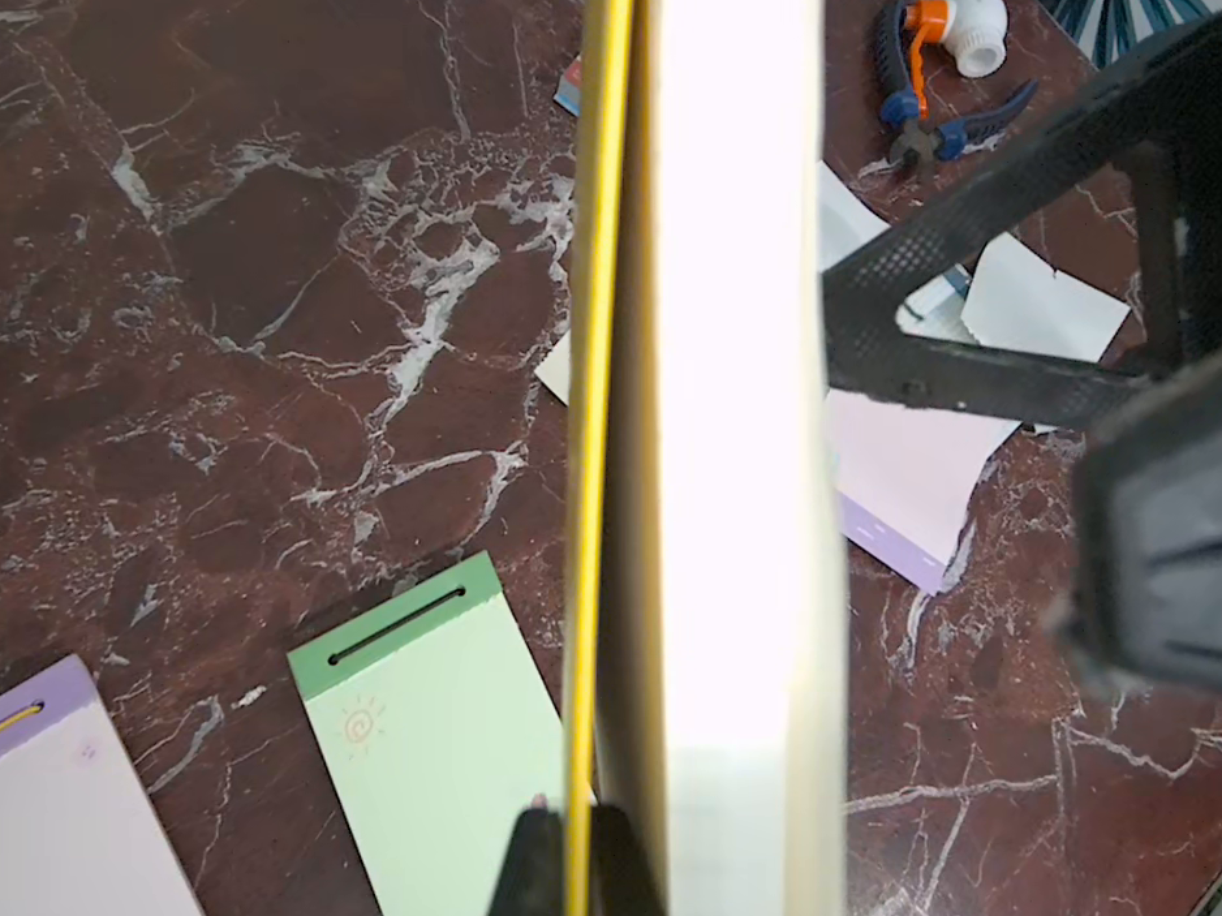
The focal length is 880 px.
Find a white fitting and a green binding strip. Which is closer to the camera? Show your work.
White fitting: at (973, 41), depth ≈ 59.5 cm
Green binding strip: at (460, 589), depth ≈ 38.0 cm
Depths: 38.0 < 59.5
Answer: green binding strip
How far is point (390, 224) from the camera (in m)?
0.466
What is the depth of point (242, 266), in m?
0.437
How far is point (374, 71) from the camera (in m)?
0.505
